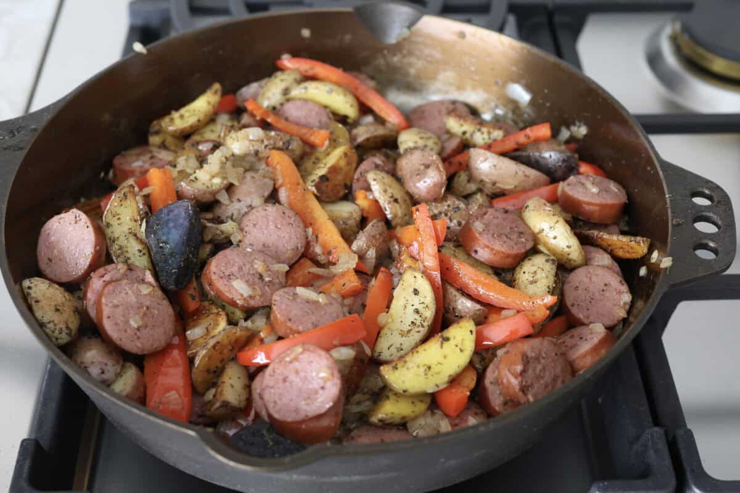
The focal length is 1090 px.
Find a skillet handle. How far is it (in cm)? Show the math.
Position in the image: (687, 230)
Edges: (689, 171), (703, 275)
Span in the image = sqrt((703 - 689)**2 + (275 - 171)**2) = 105 px
Actual span ~ 4.7 cm
Distance from the camera = focal length * actual span / span in the image = 1090 * 4.7 / 105 = 48.8 cm
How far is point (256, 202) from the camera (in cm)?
53.1
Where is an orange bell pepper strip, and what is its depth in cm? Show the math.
Position in the image: (349, 85)
Edges: (281, 58), (408, 125)
Span in the image = sqrt((408 - 281)**2 + (125 - 58)**2) = 144 px
Actual span ~ 8.0 cm
Distance from the camera = focal length * actual span / span in the image = 1090 * 8.0 / 144 = 60.6 cm
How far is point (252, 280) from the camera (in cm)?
49.4
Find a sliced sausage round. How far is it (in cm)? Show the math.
Position in the image: (303, 394)
Edges: (297, 346), (309, 442)
Span in the image = sqrt((309 - 297)**2 + (442 - 346)**2) = 97 px
Actual span ~ 3.9 cm
Distance from the camera = focal length * actual span / span in the image = 1090 * 3.9 / 97 = 43.8 cm
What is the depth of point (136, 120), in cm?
57.9
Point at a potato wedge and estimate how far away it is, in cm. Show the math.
Position in the image: (432, 362)
Edges: (390, 387), (474, 334)
Span in the image = sqrt((474 - 390)**2 + (387 - 334)**2) = 99 px
Actual span ~ 4.3 cm
Distance from the camera = focal length * actual span / span in the image = 1090 * 4.3 / 99 = 47.3 cm
